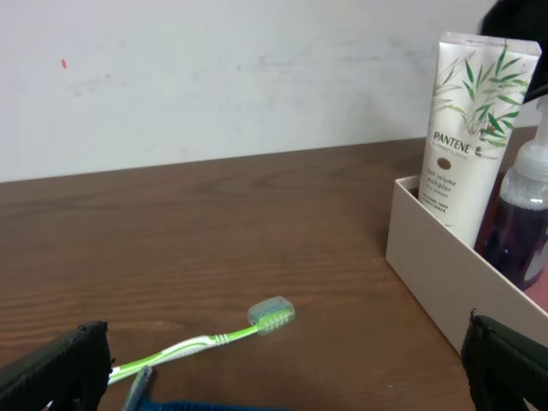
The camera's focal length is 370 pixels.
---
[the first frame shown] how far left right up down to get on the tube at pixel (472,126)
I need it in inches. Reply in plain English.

Just 5.3 inches to the right and 0.4 inches up.

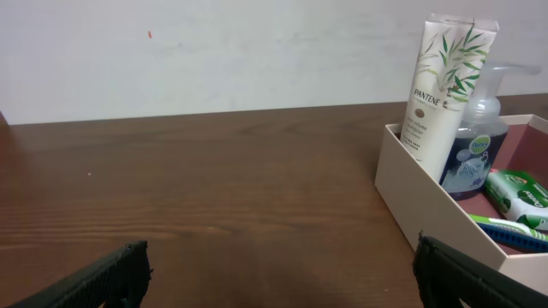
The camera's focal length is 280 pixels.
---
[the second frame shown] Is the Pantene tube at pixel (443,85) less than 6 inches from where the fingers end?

nope

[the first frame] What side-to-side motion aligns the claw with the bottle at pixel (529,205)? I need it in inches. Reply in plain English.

Close to 7.7 inches to the right.

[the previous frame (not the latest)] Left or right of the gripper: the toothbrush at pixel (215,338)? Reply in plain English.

The toothbrush at pixel (215,338)? left.

